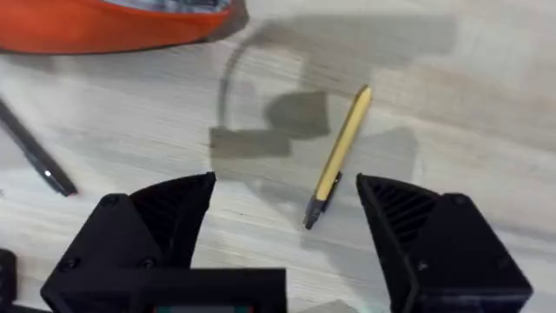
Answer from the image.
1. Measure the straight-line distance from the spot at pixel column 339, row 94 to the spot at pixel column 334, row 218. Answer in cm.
12.4 centimetres.
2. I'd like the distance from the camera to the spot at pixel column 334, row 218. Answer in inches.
12.6 inches.
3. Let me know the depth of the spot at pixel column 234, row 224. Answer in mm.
324 millimetres.
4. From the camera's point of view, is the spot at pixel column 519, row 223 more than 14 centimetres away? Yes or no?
Yes.
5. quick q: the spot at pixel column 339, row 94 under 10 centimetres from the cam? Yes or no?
No.
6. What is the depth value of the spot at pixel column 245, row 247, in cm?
33.2 centimetres.
